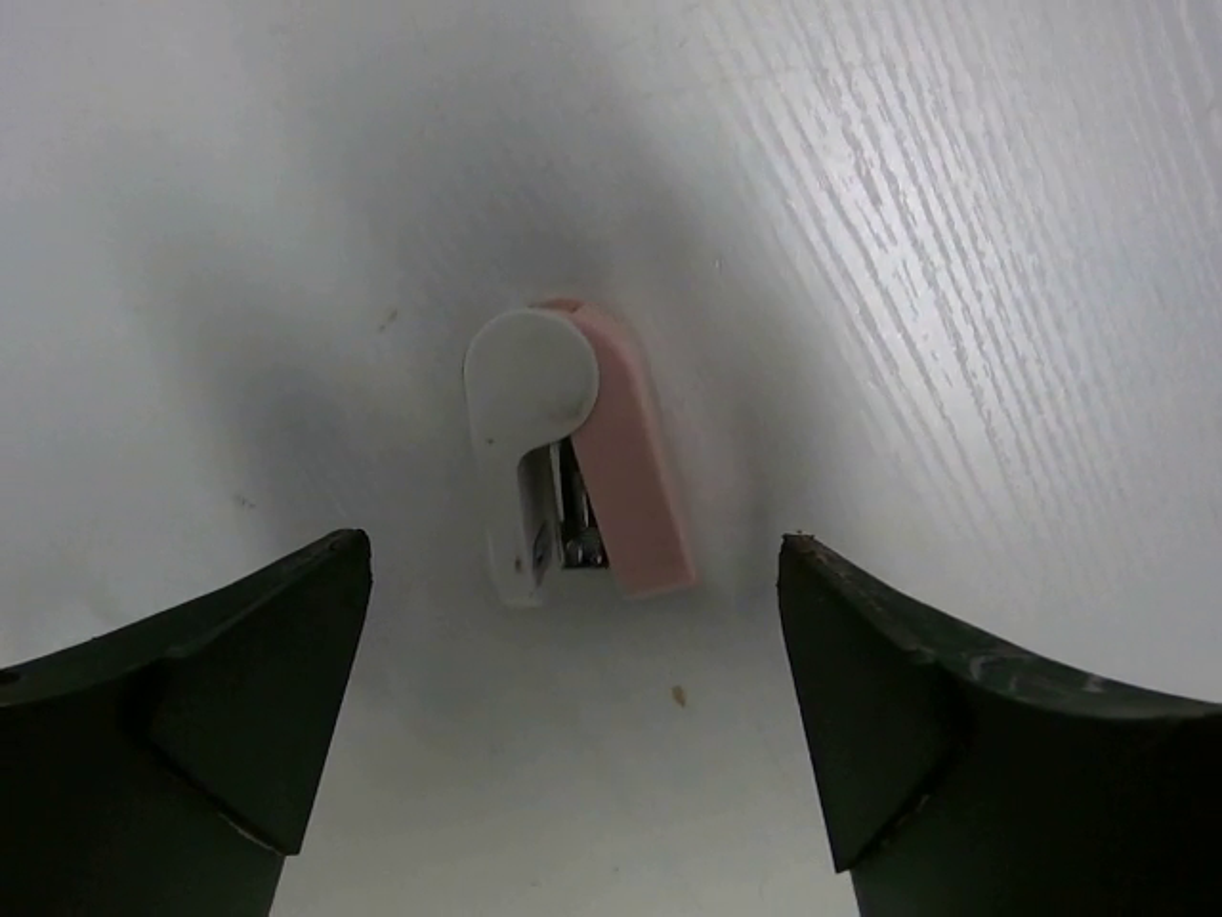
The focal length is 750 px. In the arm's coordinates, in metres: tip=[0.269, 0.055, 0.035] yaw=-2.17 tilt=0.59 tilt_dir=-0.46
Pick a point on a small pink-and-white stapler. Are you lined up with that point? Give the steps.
Small pink-and-white stapler: at (569, 455)
Where the gripper would land: (575, 533)
Gap right in the picture ≈ -0.001 m
Gap up in the picture ≈ 0.016 m
Picture right, in the arm's axes = (cos(yaw), sin(yaw)) = (cos(-2.17), sin(-2.17)) = (-0.564, -0.826)
Picture up, in the arm's axes = (-sin(yaw), cos(yaw)) = (0.826, -0.564)
Move = gap right × picture right + gap up × picture up = -0.001 × (-0.564, -0.826) + 0.016 × (0.826, -0.564) = (0.014, -0.008) m
Goal = tip + move = (0.269, 0.055) + (0.014, -0.008) = (0.283, 0.047) m
Distance to move = √(0.014² + (-0.008)²) = 0.016 m
Lined up (within 0.02 m)? 0.016 < 0.02, so yes
